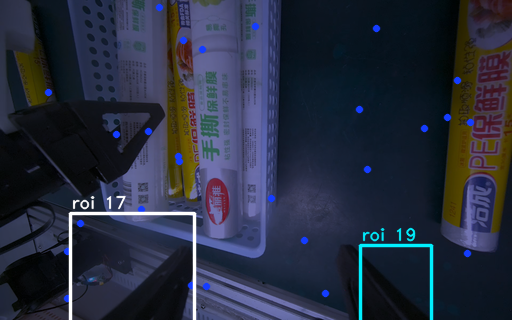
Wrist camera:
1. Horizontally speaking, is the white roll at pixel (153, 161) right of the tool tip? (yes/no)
No
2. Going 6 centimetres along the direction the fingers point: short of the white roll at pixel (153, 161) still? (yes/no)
Yes
